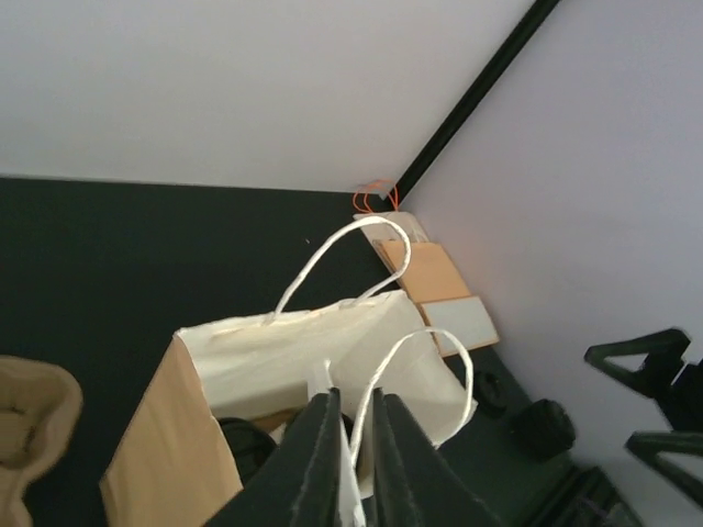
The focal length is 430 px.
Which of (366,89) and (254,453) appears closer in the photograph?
(254,453)

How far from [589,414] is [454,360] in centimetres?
28.5

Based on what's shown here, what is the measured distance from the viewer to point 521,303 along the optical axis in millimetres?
898

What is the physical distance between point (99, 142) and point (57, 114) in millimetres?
63

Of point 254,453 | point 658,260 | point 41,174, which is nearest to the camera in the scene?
point 254,453

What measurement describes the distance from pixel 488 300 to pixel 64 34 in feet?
2.800

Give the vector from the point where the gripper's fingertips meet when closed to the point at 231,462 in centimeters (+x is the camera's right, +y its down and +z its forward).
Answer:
(-6.2, 6.6, 12.0)

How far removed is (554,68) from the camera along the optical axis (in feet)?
2.642

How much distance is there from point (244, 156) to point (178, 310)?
314 millimetres

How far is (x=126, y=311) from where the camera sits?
0.532 metres

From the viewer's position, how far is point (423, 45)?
0.758 metres

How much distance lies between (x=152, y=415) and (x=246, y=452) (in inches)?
3.68

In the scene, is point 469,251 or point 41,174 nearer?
point 41,174

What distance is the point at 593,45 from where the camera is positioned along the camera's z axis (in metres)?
0.753

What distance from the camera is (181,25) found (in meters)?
0.533

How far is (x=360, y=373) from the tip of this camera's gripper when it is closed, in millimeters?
345

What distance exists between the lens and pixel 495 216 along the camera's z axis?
3.028 ft

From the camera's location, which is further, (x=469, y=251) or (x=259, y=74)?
(x=469, y=251)

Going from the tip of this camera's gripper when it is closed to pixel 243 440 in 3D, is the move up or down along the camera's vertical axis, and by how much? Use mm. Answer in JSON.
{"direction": "down", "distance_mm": 112}

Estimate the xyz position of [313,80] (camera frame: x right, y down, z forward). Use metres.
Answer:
(-0.064, -0.303, 0.701)

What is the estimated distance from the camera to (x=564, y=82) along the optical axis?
79.4cm

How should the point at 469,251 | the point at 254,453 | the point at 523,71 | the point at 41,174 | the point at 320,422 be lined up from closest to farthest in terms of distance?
the point at 320,422
the point at 254,453
the point at 41,174
the point at 523,71
the point at 469,251

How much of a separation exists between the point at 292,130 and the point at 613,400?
2.499 feet

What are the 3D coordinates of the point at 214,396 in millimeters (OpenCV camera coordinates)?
(-121, 114, 376)

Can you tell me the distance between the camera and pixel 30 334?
45.7 centimetres

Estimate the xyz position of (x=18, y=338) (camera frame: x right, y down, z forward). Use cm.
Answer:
(-35.2, 7.6, 44.8)

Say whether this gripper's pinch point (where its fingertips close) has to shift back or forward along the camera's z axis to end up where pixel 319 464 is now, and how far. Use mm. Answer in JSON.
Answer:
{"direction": "back", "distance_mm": 31}
